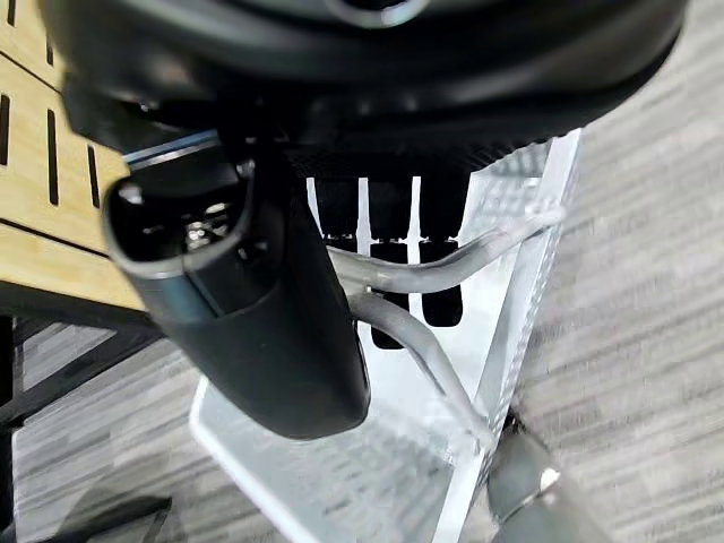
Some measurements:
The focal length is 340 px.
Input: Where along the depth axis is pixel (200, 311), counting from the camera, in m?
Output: 0.058 metres
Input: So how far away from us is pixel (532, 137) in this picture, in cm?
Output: 6.5 centimetres
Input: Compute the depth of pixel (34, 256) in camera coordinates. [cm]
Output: 67.3 centimetres
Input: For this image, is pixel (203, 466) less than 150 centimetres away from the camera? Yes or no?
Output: yes
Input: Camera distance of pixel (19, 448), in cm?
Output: 105.0 centimetres
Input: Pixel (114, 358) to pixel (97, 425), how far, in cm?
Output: 18.7 centimetres
